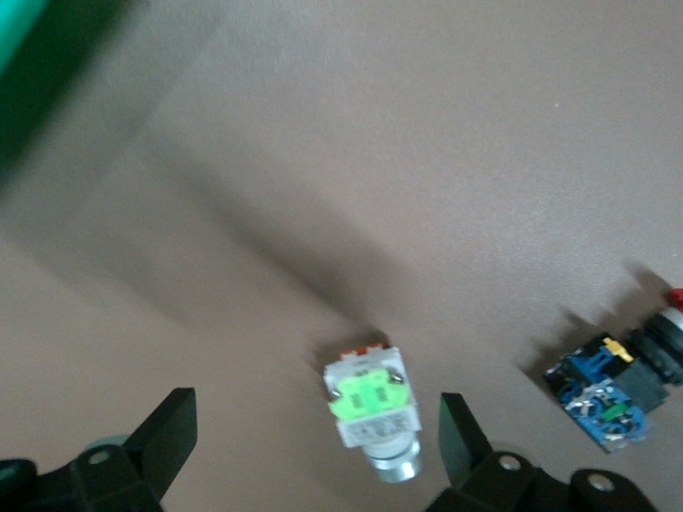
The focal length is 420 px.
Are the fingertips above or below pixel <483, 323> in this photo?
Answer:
Below
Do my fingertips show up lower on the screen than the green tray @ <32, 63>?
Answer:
Yes
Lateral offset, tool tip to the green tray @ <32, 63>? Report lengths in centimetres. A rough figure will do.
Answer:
13cm left
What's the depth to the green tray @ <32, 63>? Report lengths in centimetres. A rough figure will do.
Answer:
Roughly 18cm
